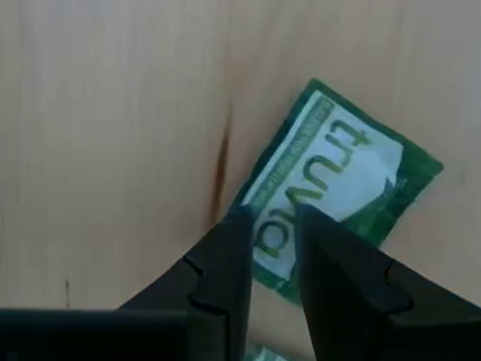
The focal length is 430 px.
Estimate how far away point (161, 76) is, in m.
0.109
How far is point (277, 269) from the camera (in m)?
0.110
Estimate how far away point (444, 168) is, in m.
0.113
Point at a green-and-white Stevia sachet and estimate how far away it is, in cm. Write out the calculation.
Location: (337, 164)
Endpoints: (258, 160), (380, 241)
Apparent span = √((380 - 258)² + (241 - 160)²) = 146 px
True span ≈ 3.9 cm
Distance = focal length × true span / apparent span = 430 × 3.9 / 146 = 11.5 cm
